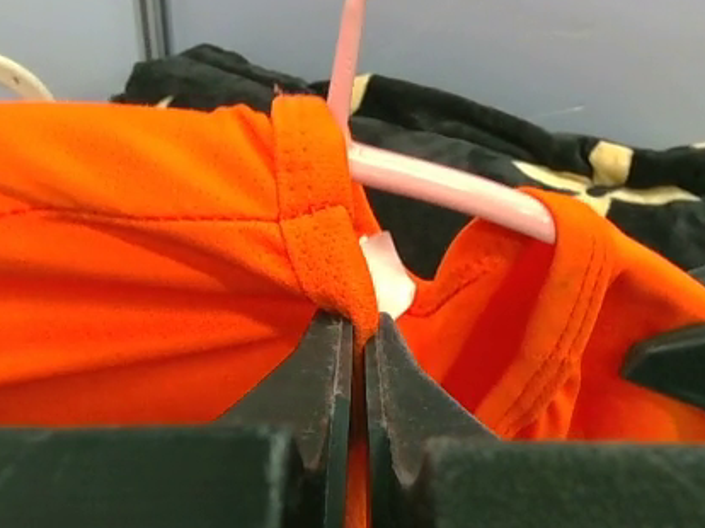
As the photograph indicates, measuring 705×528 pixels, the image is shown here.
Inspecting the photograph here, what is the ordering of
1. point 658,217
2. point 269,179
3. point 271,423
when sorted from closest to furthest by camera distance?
point 271,423, point 269,179, point 658,217

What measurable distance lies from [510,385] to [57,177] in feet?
0.37

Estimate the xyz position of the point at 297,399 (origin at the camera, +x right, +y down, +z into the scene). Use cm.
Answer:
(-0.7, 1.8, 9.0)

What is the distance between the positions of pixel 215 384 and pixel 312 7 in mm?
595

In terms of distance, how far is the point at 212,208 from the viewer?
125 millimetres

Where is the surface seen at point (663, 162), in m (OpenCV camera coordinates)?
(0.233, -0.076, 0.490)

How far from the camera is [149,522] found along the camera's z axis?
0.03m

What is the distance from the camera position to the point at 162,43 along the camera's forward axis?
0.75 meters

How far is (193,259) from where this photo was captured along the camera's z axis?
130 millimetres

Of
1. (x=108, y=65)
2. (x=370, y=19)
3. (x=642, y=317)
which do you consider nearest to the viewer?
(x=642, y=317)

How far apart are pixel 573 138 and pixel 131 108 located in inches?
18.18

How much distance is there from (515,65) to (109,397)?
0.55 m

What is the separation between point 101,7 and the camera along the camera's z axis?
678mm

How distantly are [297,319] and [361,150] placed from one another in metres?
0.04

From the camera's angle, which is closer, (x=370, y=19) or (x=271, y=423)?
(x=271, y=423)

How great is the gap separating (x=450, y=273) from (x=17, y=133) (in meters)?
0.10

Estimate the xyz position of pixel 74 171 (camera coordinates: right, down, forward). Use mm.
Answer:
(-53, -18, 126)

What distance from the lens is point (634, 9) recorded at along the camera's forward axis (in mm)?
541

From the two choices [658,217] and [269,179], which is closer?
[269,179]

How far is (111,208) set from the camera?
12.6 cm

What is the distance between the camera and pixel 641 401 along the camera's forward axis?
0.610 feet

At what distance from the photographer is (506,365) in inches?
6.61

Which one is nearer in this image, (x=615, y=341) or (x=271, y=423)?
(x=271, y=423)
